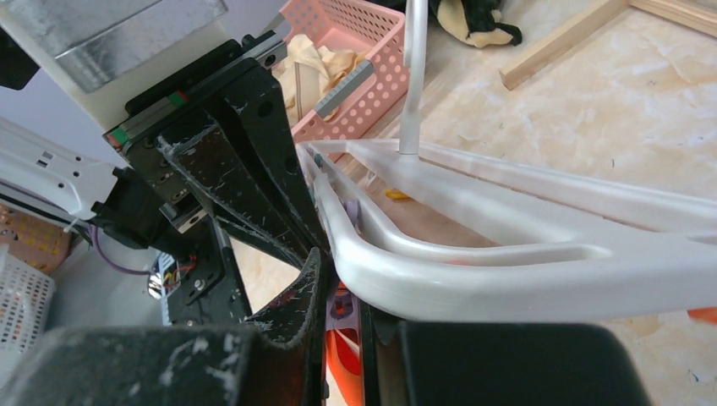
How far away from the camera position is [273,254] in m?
0.214

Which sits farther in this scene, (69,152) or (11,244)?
(11,244)

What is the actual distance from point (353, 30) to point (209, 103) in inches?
19.16

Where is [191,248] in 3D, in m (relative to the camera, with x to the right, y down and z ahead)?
(-0.239, 0.061, 0.521)

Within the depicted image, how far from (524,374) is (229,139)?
0.467 ft

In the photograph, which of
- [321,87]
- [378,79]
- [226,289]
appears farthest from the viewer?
[321,87]

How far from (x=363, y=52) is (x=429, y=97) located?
15.9cm

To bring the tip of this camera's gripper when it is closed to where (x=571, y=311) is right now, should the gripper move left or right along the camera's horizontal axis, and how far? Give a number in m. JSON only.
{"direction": "right", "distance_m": 0.056}

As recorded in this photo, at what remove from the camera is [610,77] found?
32.8 cm

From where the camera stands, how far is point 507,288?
8.5 cm

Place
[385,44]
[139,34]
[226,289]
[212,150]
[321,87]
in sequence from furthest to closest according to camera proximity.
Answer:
[321,87] > [226,289] > [385,44] > [212,150] > [139,34]

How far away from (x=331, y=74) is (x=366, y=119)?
0.117 metres

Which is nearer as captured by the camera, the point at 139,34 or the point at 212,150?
the point at 139,34

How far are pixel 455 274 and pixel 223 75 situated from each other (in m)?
0.111

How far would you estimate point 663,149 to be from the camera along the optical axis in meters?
0.277

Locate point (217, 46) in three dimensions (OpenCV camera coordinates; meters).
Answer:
(-0.055, -0.062, 0.141)

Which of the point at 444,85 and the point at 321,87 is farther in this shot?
the point at 321,87

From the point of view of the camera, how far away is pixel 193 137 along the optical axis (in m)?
0.128

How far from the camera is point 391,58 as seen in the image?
0.419 m

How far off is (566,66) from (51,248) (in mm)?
958

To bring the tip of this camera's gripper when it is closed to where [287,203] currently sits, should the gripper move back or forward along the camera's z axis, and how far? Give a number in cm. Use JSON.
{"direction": "forward", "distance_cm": 2.5}

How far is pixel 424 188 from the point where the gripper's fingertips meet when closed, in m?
0.073

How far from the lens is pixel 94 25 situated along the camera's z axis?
0.261 feet

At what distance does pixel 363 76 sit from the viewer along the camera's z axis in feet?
1.315

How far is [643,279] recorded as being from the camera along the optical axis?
0.296 feet

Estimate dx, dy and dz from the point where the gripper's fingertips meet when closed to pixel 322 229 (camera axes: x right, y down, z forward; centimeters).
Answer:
(-1.4, -0.8, 3.7)

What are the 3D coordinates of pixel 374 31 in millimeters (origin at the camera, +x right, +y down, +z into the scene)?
(21, -236, 495)
